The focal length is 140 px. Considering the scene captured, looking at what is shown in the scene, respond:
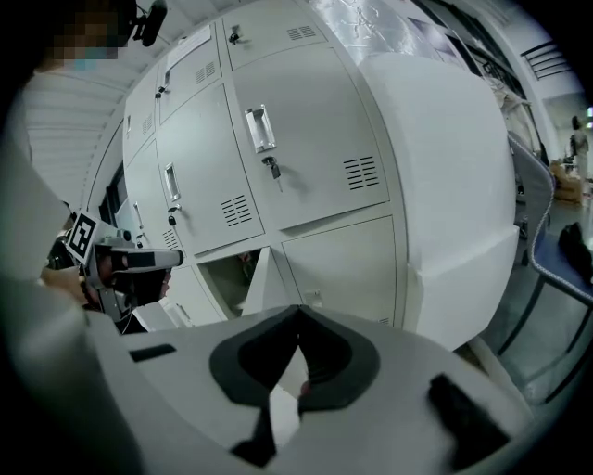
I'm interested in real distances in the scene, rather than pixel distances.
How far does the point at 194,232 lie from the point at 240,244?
5.72 inches

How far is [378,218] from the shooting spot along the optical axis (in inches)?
11.29

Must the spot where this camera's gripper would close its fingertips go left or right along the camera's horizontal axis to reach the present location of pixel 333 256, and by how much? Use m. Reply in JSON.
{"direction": "right", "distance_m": 0.089}

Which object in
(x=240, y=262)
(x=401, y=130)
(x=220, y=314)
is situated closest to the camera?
(x=401, y=130)

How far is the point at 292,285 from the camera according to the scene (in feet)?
1.15

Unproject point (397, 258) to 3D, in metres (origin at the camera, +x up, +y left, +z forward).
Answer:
(-0.054, -0.249, 0.304)

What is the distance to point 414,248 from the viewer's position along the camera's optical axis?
281 mm

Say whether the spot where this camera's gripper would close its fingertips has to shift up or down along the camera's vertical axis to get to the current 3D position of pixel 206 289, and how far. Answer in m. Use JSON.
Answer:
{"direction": "down", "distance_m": 0.125}

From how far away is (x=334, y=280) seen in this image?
33.6 centimetres

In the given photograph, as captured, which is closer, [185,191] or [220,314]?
[185,191]

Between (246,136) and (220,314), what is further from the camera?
(220,314)

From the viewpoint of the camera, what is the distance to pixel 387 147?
0.24 meters

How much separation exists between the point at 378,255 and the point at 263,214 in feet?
0.94

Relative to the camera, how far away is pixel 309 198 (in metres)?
0.28

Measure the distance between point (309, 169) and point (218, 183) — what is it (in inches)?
8.49

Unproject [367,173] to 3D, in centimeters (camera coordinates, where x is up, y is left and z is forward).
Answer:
(13.1, -14.6, 26.2)

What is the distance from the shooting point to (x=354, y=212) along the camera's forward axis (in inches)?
11.28

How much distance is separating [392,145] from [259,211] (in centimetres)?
33.1

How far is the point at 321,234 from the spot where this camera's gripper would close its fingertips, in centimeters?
21.6

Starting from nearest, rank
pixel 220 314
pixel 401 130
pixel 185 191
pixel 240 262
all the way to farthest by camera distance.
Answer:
1. pixel 401 130
2. pixel 185 191
3. pixel 220 314
4. pixel 240 262

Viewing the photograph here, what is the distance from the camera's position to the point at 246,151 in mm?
271

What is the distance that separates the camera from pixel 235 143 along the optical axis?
268 mm

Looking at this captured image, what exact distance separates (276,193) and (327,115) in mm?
198

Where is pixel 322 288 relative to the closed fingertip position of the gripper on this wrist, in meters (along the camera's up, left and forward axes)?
(-0.080, -0.071, 0.238)

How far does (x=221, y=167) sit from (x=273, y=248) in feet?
0.75

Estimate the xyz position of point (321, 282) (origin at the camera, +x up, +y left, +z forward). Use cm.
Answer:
(-11.6, -6.1, 34.1)
